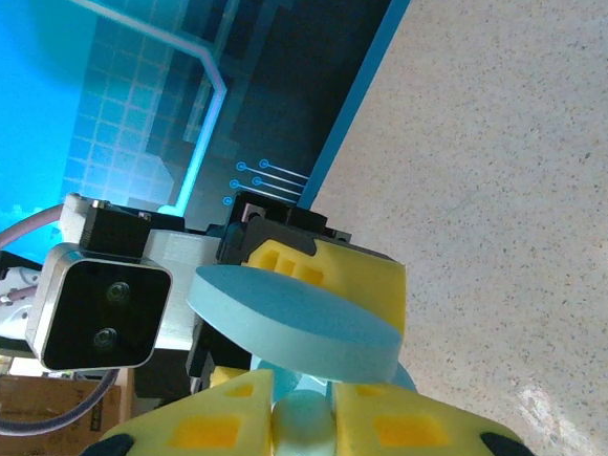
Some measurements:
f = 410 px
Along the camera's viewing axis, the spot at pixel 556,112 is 0.38 m out.
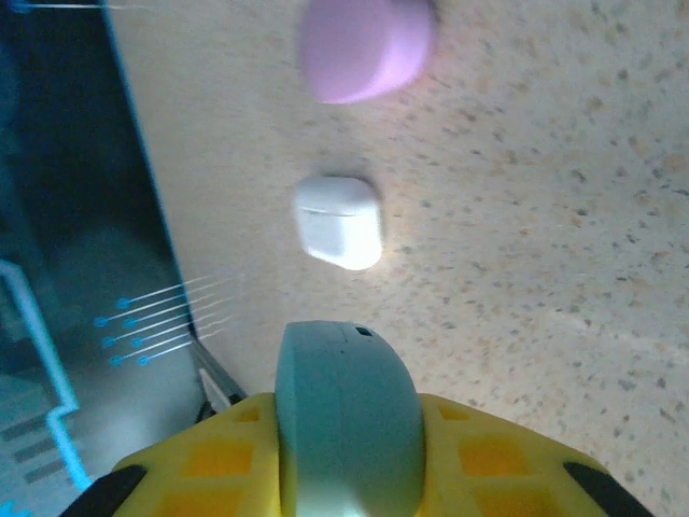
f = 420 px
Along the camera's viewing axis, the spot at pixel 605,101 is 0.11 m out.
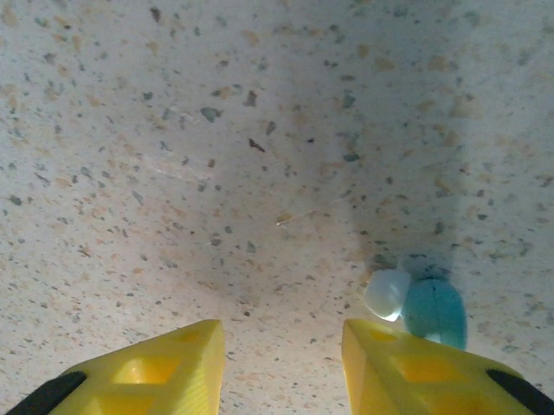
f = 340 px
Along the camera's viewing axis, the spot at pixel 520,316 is 0.08 m out.
